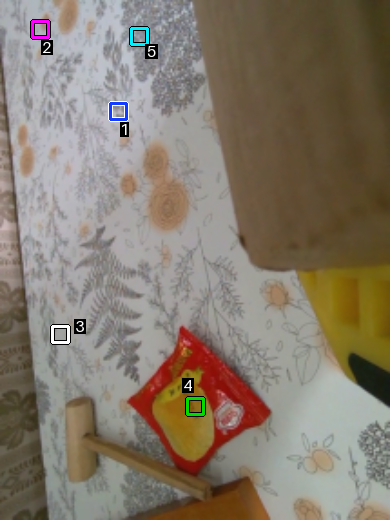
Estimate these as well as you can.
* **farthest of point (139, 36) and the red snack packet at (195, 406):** point (139, 36)
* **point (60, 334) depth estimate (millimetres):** 371
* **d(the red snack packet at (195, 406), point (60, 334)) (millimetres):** 212
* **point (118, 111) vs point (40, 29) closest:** point (118, 111)
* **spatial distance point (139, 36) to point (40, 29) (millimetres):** 202
